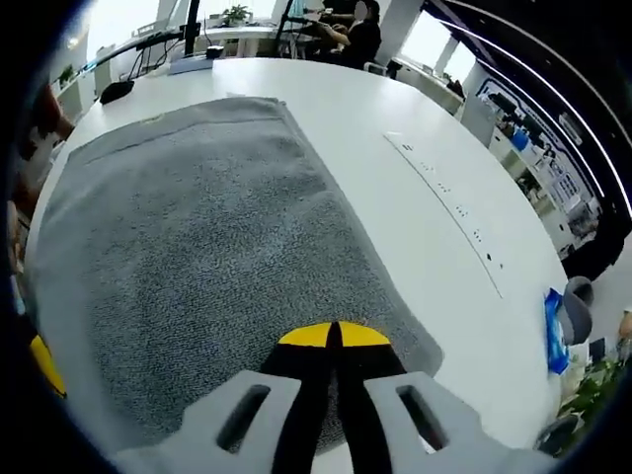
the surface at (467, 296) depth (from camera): 16 centimetres
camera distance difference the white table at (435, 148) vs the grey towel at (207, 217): 21 centimetres
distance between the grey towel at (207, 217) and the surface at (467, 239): 27 centimetres
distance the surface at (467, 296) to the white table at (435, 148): 28 centimetres
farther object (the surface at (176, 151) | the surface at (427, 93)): The surface at (427, 93)
